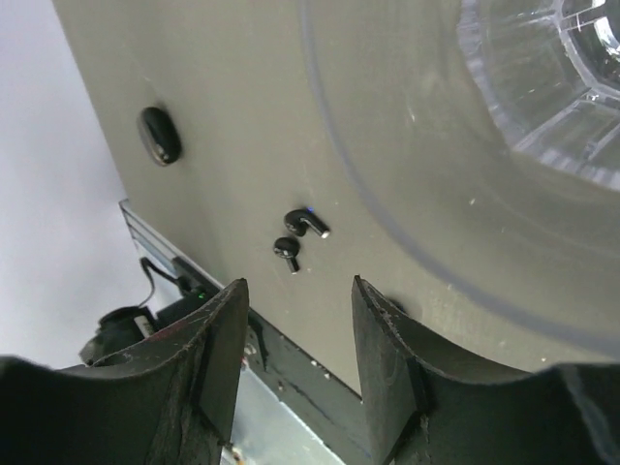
In the depth comparison of point <132, 330> and point <482, 46>, the closer one is point <482, 46>.
Point <311, 112> has a depth from the camera of 20 cm.
Judging by eye, point <564, 298> is 14 cm from the camera.
The distance from the camera to point <424, 338> is 9 cm.
The segment joining point <564, 298> and point <593, 83> has a length of 8 cm.
The z-distance from the camera to point <593, 83> is 11 cm.
Point <356, 261> is at a depth of 23 cm.
